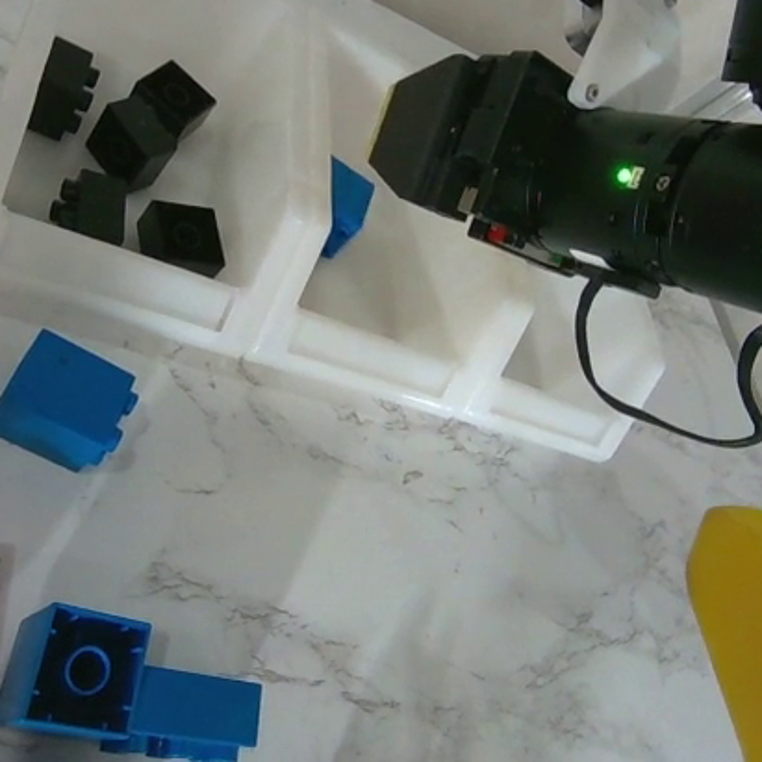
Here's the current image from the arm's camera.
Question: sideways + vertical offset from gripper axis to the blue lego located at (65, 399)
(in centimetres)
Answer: Left: 9.1 centimetres; down: 7.8 centimetres.

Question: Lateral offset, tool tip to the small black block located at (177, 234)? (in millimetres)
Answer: Left: 67 millimetres.

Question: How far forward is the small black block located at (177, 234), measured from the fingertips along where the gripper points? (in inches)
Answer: About 9.0 inches.

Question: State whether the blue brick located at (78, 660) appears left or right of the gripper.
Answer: Left.

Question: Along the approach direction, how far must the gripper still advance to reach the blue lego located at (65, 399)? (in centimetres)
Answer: About 13.6 centimetres.

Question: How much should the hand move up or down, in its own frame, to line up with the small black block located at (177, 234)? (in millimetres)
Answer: Down: 55 millimetres.

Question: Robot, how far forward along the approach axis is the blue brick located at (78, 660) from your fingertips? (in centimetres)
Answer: About 6.5 centimetres.

